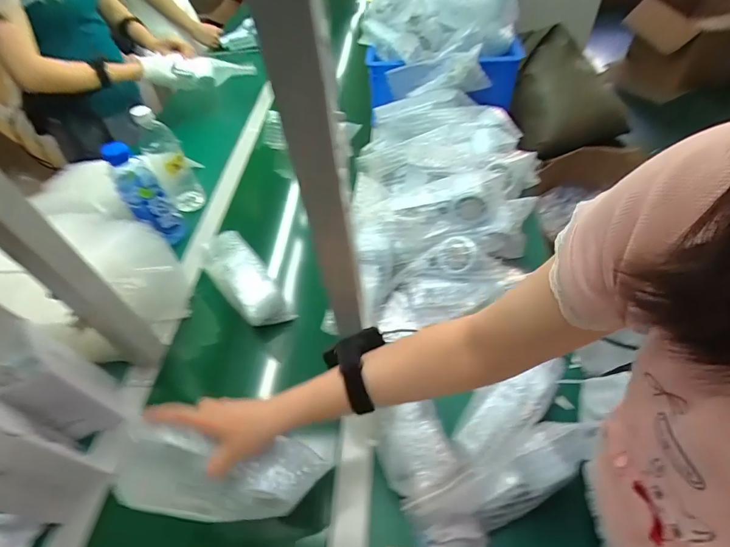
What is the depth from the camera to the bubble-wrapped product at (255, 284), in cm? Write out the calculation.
Edge pixels: (212, 238), (277, 324)
True size across the line of sight ≈ 18.8 cm
Size in pixels = sqrt((277 - 212)^2 + (324 - 238)^2) = 108 px
Focal length ≈ 400 px
Distance from the camera = focal length * true size / size in pixels = 400 * 18.8 / 108 = 69.6 cm
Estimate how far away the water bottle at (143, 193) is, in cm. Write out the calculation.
Edge pixels: (107, 143), (176, 244)
True size across the line of sight ≈ 23.4 cm
Size in pixels = sqrt((176 - 107)^2 + (244 - 143)^2) = 122 px
Distance from the camera = focal length * true size / size in pixels = 400 * 23.4 / 122 = 76.7 cm
